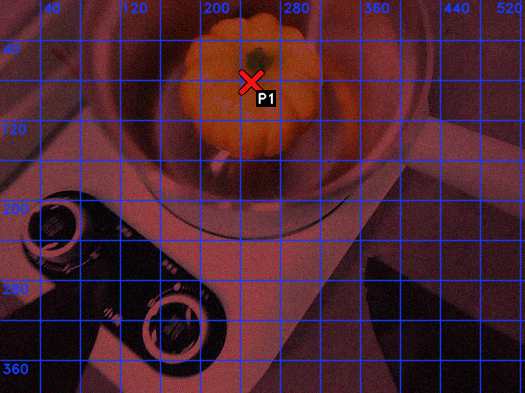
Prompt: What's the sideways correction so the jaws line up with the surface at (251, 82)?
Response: right by 0.8 cm

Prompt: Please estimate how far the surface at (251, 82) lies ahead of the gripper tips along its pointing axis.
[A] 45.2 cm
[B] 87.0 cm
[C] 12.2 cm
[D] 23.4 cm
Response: C

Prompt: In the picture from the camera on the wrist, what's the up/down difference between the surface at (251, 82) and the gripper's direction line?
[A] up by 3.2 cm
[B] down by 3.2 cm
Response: A

